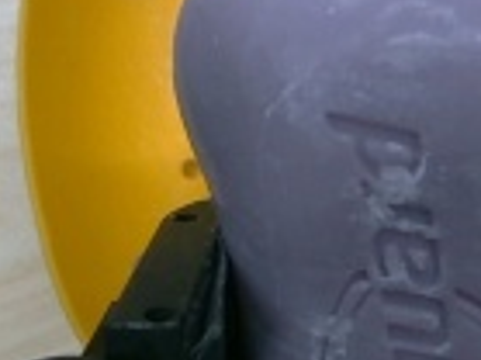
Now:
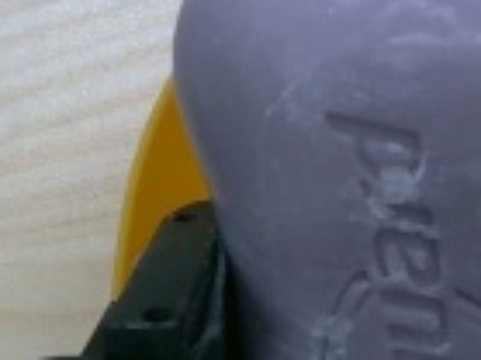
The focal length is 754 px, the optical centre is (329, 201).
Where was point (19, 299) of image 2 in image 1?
out of view
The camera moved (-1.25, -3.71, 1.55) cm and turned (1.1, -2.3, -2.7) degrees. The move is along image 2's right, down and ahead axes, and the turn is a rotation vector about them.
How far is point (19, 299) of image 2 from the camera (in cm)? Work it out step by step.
Match in image 1: out of view, so can't triangulate
Depth ≈ 16.8 cm
